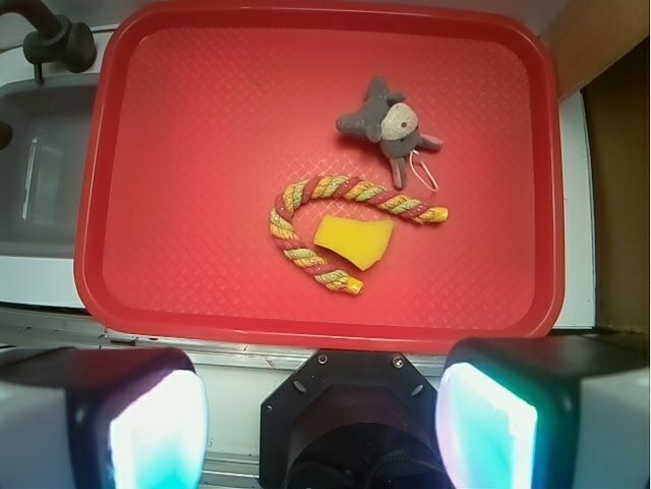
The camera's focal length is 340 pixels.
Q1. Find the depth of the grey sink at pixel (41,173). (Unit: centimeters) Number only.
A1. 31.5

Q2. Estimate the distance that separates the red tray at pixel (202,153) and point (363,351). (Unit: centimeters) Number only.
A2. 22.2

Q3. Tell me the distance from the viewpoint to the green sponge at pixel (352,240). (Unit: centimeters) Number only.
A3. 28.2

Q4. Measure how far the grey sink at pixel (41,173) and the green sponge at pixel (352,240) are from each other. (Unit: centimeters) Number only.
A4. 31.3

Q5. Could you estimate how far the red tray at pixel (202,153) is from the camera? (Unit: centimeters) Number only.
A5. 30.0

